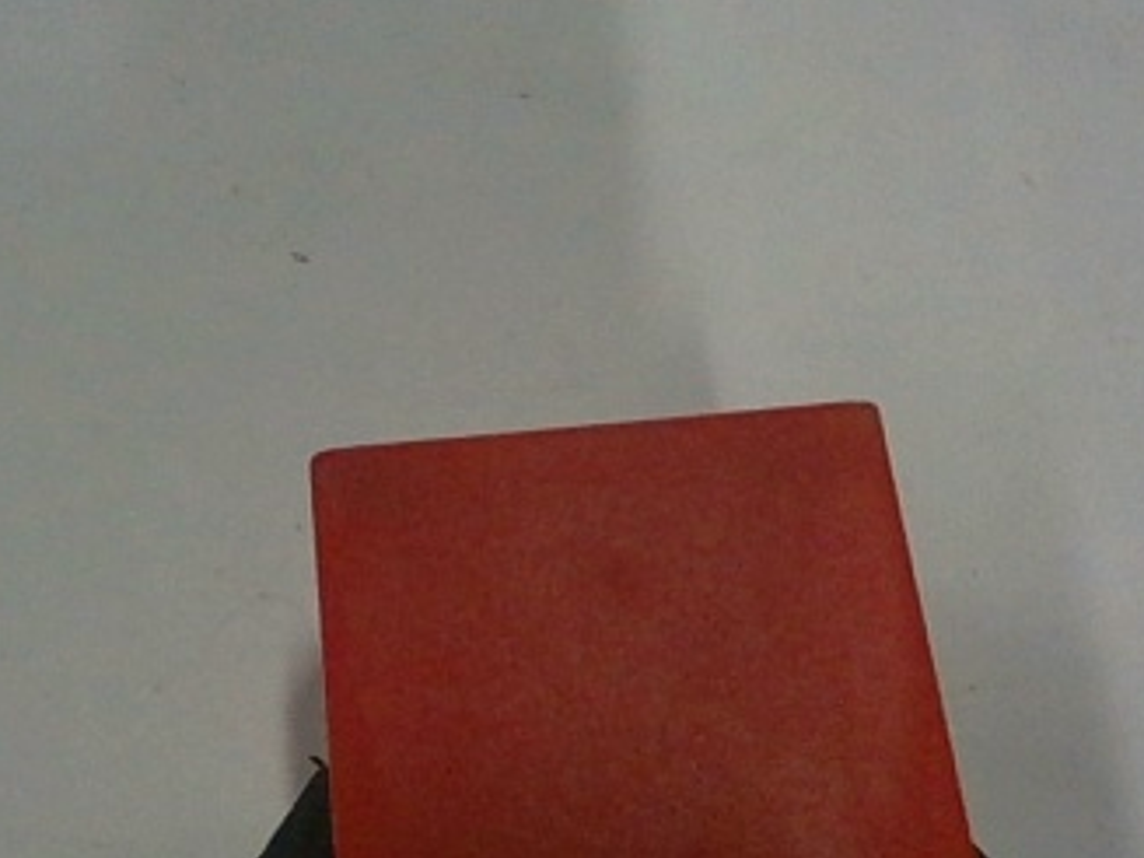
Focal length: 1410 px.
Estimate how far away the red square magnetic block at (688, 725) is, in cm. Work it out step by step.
Physical span ≈ 3.4 cm
Endpoints: (331, 764), (939, 699)
Span in pixels = √((939 - 331)² + (764 - 699)²) = 611 px
Depth = focal length × physical span / span in pixels = 1410 × 3.4 / 611 = 7.8 cm
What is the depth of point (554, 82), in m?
0.137
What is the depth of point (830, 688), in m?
0.079
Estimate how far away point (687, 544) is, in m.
0.081
